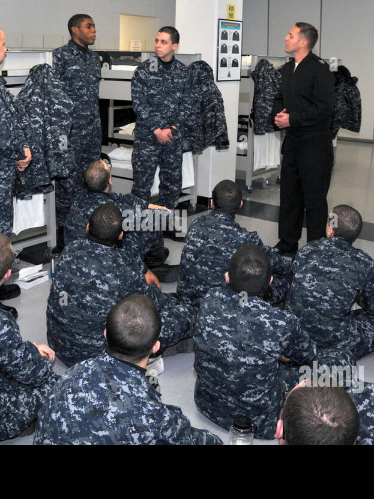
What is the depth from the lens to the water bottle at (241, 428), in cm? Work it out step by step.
Edge pixels: (241, 416), (241, 444)
Physical size across the view ~ 11.0 cm
Size in the image = 444 - 416 = 28 px
Focal length ~ 590 px
Depth = focal length * physical size / size in the image = 590 * 11.0 / 28 = 231.8 cm
